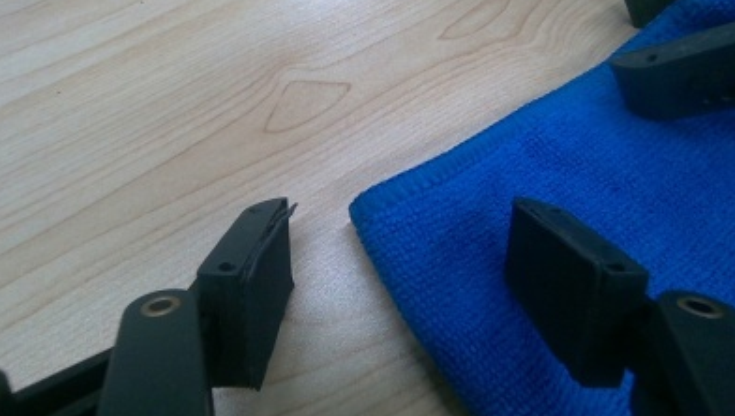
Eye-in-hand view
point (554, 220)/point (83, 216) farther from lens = point (83, 216)
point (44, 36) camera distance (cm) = 13
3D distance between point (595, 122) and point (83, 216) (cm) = 14
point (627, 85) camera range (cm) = 11
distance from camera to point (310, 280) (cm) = 11
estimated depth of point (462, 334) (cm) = 9
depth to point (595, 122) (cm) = 11
